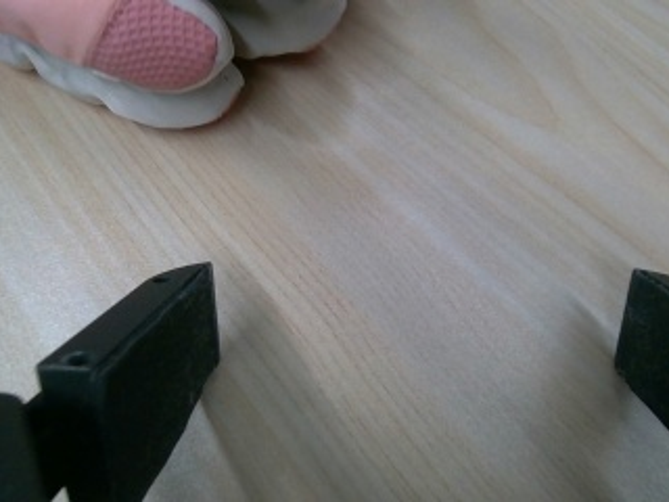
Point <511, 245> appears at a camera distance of 4 in.
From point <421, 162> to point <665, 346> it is 3 in.
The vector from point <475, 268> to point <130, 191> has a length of 3 in.
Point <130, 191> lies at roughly 5 in from the camera.
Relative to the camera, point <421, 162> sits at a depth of 5 in.
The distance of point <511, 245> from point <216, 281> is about 3 in.
